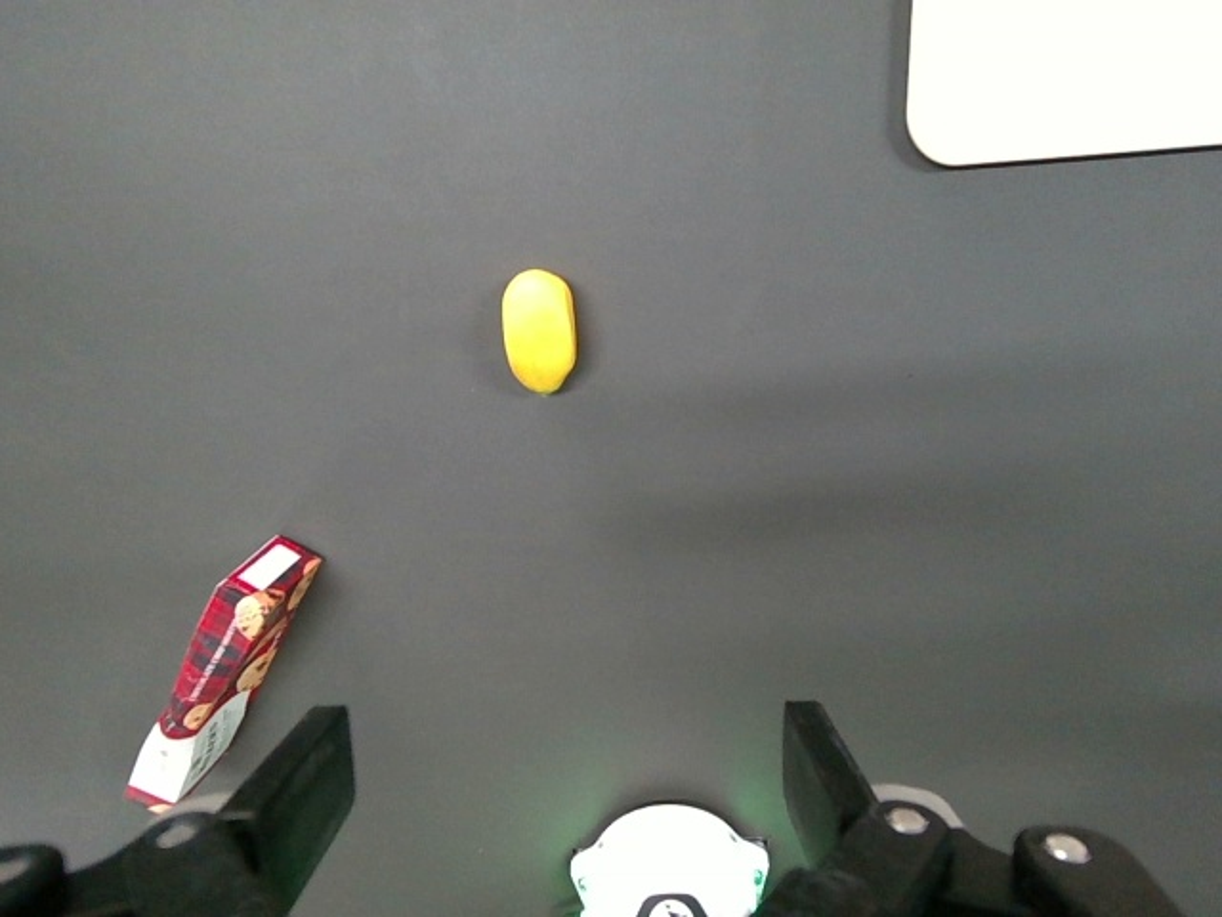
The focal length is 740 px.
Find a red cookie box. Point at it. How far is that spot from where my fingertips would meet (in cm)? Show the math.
Where the fingertips would meet: pixel (561, 705), depth: about 16.3 cm
Red cookie box: pixel (224, 669), depth: about 49.1 cm
Forward = object depth - fingertip depth = 49.1 - 16.3 = 32.8 cm
Right of the fingertips: about -24.9 cm
Down from the fingertips: about 8.2 cm
Straight-line distance = sqrt(forward^2 + right^2 + down^2) = sqrt(32.8^2 + (-24.9)^2 + 8.2^2) = 42.0 cm
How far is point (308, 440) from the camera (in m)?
0.508
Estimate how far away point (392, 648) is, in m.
0.569
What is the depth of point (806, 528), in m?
0.529
